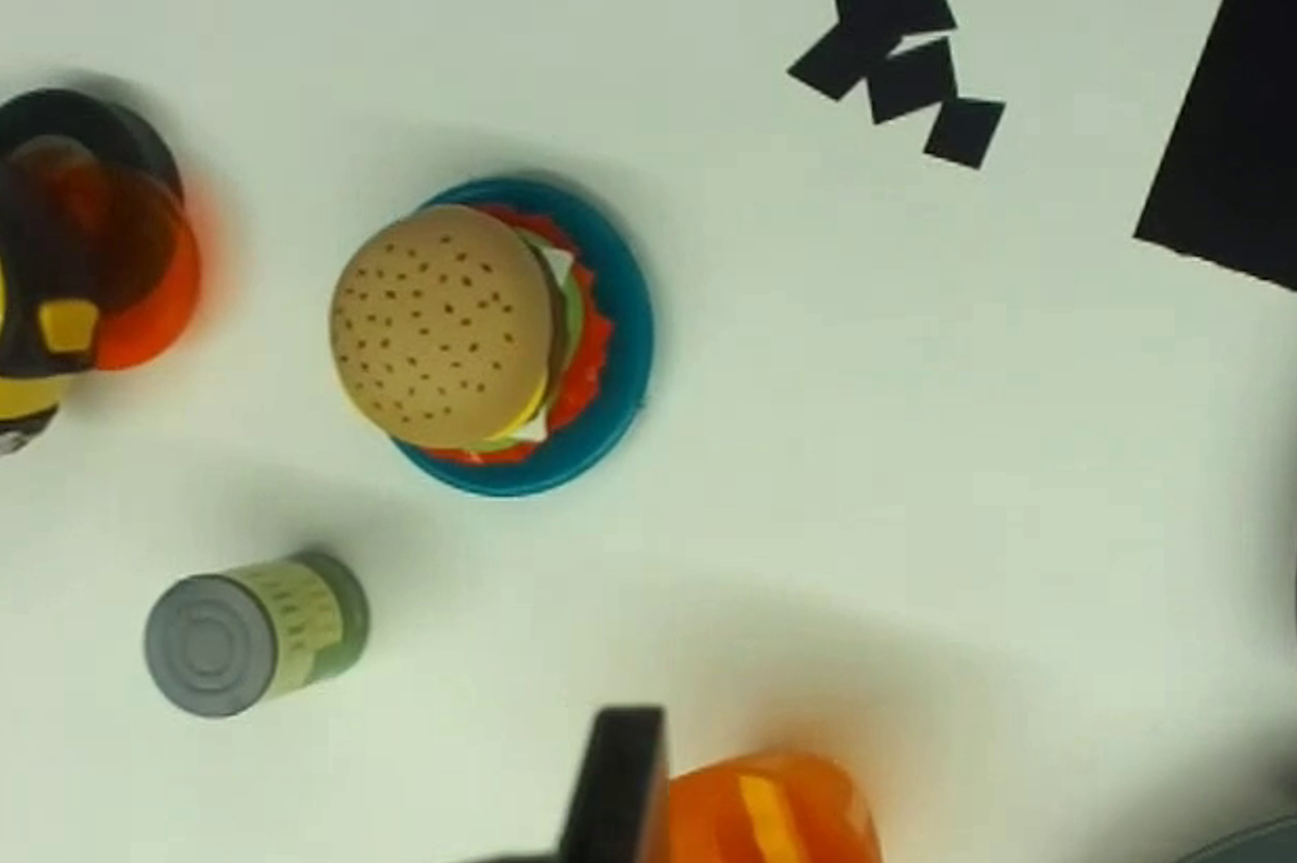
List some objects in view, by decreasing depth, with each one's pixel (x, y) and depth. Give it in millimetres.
1. orange translucent plastic object: [144, 249]; 499 mm
2. blue plate: [622, 293]; 478 mm
3. black tape piece: [923, 74]; 459 mm
4. black tape piece: [963, 131]; 458 mm
5. small tin can: [228, 643]; 458 mm
6. toy hamburger: [497, 331]; 435 mm

